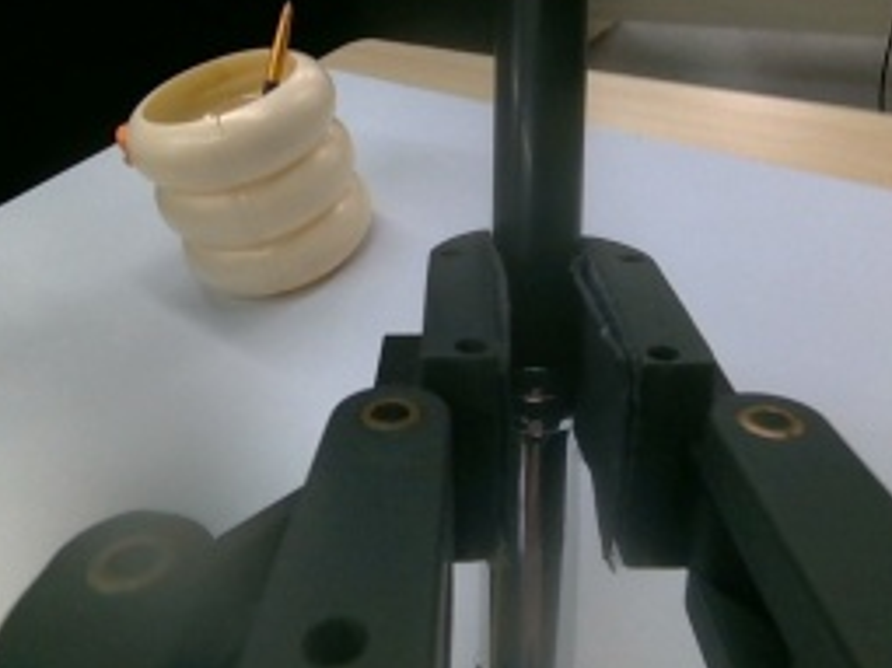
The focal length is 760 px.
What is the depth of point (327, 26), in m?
1.15
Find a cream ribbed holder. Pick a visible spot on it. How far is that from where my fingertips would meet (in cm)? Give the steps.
Where the fingertips would meet: at (527, 297), depth ≈ 11.2 cm
Cream ribbed holder: at (243, 159), depth ≈ 33.4 cm
Ahead = object depth - fingertip depth = 33.4 - 11.2 = 22.2 cm
Right of the fingertips ≈ -10.7 cm
Down from the fingertips ≈ -4.8 cm
Distance = √(ahead² + right² + down²) = √(22.2² + (-10.7)² + (-4.8)²) = 25.1 cm
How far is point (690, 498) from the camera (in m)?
0.07
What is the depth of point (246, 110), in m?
0.33
